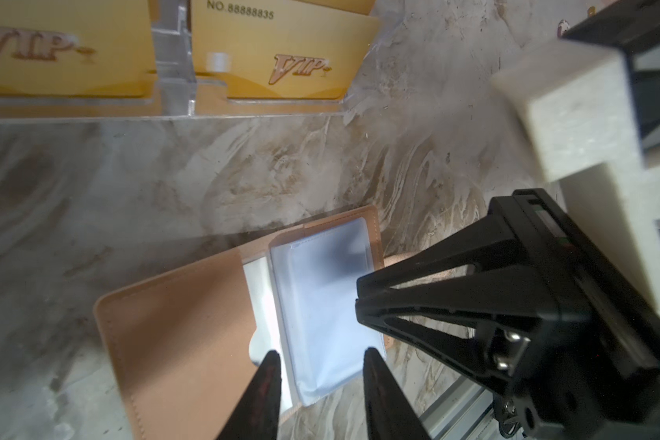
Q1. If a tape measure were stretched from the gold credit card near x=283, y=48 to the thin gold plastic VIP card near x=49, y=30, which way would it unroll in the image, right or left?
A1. Left.

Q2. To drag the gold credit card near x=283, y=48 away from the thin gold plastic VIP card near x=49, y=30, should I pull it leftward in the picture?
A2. No.

